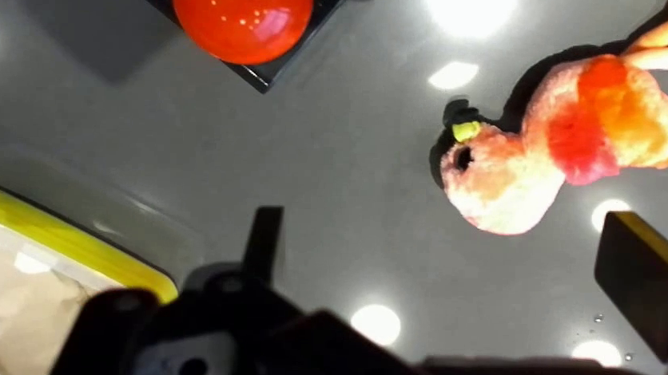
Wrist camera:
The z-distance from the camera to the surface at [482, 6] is 17.4 in.
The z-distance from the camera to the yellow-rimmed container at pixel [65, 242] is 19.4 in.
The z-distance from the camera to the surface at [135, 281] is 19.9 in.
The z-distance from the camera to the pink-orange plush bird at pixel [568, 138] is 16.1 in.
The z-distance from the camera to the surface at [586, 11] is 17.3 in.
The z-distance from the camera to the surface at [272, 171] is 19.9 in.
